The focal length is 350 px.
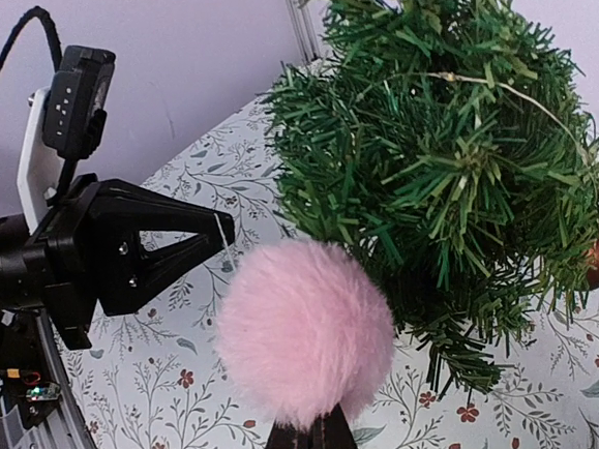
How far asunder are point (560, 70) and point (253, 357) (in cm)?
16.1

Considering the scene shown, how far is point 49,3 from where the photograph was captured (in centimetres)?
36.5

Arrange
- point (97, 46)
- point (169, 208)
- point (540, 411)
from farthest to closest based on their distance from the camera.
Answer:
1. point (97, 46)
2. point (540, 411)
3. point (169, 208)

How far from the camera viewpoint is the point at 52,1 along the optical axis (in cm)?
36.6

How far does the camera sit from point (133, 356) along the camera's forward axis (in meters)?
0.340

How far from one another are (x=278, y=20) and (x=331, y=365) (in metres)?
0.754

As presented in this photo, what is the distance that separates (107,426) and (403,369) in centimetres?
30.2

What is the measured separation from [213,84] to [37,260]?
59.0 cm

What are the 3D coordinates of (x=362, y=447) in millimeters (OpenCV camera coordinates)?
(48, 173, 233)

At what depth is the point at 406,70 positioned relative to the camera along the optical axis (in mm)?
114

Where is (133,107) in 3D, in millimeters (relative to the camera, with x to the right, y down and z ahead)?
(-291, -206, 550)

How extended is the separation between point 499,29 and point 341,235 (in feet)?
0.300

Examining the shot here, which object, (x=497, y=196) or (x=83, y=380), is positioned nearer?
(x=497, y=196)

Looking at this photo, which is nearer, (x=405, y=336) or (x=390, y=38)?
(x=390, y=38)

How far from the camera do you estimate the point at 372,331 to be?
0.271ft

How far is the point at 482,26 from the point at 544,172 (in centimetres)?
4.9

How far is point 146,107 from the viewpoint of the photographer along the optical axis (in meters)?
0.567

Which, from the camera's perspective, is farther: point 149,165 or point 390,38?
point 149,165

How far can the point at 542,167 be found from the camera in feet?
0.303

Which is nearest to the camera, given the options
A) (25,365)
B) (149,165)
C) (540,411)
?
(540,411)

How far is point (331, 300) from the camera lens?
3.15 inches

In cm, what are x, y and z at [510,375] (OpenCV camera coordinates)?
(17.1, 12.3, 23.4)

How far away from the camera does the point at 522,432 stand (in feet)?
0.657
